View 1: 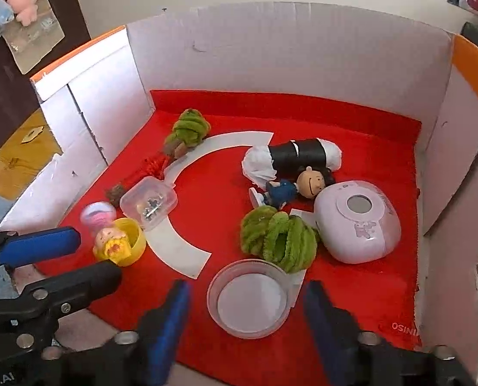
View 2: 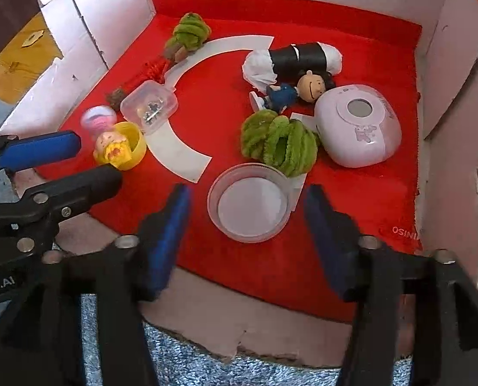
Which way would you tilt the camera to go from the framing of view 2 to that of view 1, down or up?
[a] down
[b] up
[b]
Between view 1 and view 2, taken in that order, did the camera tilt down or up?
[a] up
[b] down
[b]
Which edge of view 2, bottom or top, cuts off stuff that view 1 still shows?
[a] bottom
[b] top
[b]
